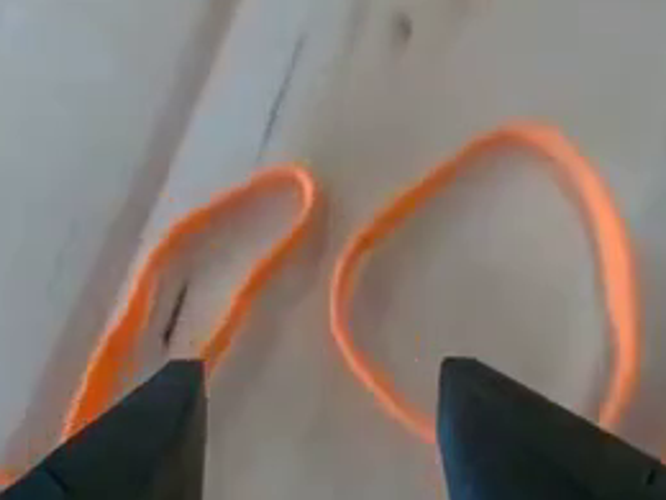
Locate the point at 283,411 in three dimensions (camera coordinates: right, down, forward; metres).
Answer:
(-0.010, 0.030, 0.153)

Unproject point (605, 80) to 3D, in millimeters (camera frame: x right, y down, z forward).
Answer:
(52, -32, 164)

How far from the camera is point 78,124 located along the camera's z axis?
0.17 metres

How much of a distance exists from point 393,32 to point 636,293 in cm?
6.8

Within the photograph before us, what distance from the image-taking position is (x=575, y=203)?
159mm

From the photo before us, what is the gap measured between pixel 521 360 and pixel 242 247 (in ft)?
0.18

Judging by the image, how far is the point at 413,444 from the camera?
5.95 inches

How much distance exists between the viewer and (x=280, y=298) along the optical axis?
0.16m

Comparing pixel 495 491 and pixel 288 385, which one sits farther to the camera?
pixel 288 385

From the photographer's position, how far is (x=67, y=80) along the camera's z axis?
0.17 metres

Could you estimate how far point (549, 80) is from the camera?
0.16 metres

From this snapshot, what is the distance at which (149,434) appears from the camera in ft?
0.26

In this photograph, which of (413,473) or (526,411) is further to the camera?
(413,473)

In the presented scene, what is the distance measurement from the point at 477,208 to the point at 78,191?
0.258 ft

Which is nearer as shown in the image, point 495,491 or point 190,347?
point 495,491

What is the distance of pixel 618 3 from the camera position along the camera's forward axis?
0.547ft

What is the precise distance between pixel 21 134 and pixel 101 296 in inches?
1.53

